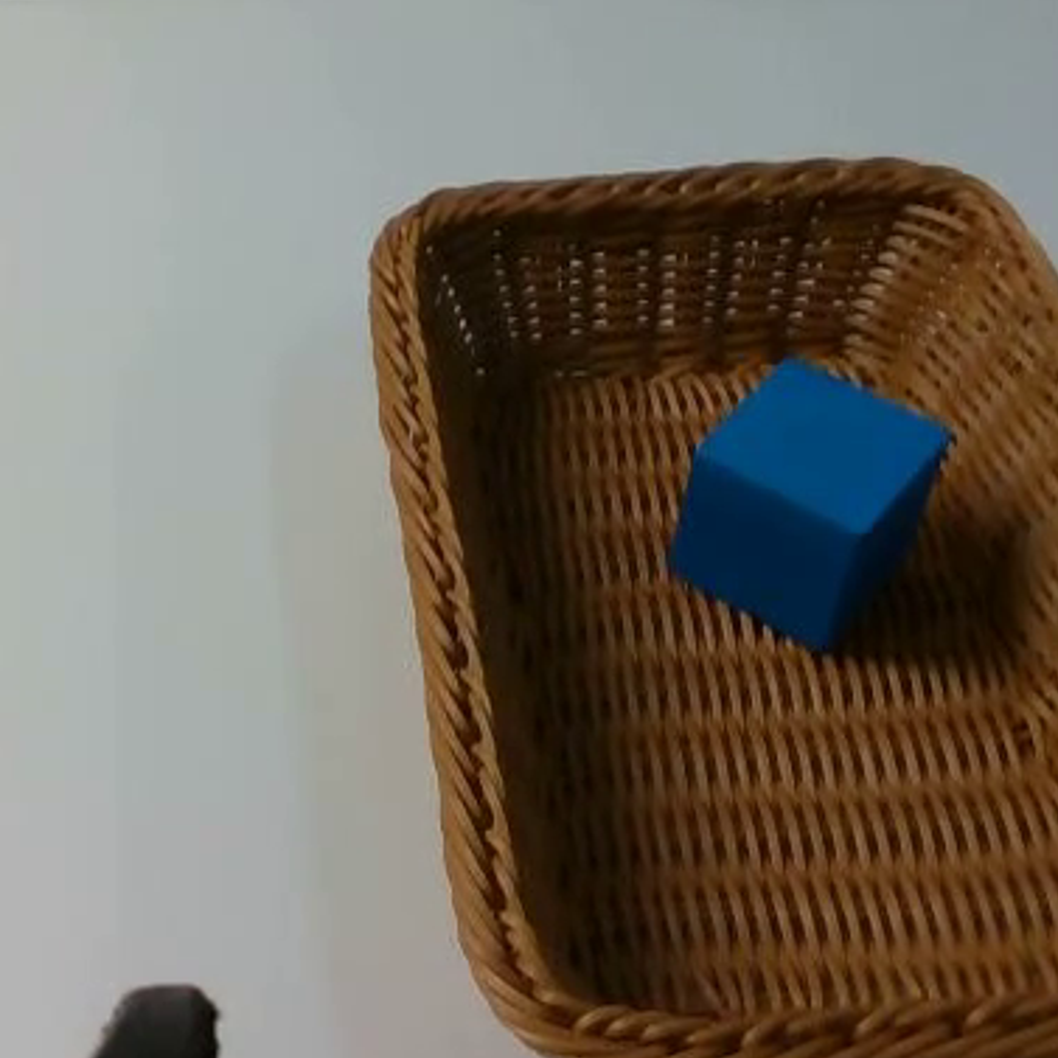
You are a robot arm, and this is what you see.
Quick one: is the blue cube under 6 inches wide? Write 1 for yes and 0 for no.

1

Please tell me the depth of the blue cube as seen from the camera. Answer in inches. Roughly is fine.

18 inches.

